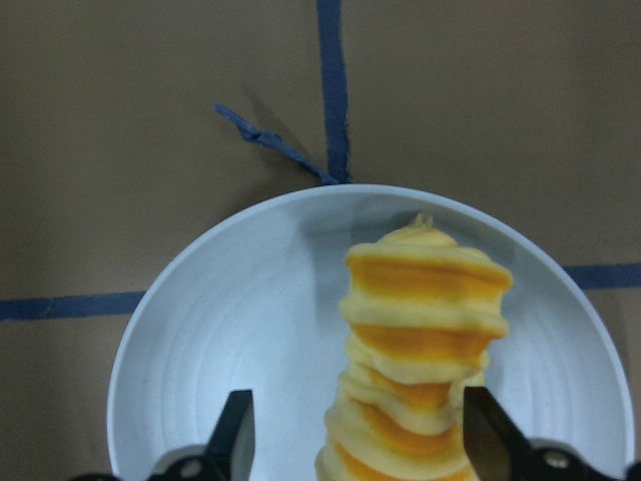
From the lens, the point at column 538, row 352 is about 18.8 cm away.
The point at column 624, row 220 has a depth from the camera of 18.4 cm.
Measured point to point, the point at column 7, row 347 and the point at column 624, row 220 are 27.9 cm apart.
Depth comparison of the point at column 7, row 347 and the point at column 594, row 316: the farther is the point at column 7, row 347.
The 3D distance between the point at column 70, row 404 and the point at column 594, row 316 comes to 23.2 cm.
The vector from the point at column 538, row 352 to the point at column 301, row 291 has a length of 9.9 cm.
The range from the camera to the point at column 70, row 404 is 22.1 cm.
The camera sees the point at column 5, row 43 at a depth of 20.2 cm.
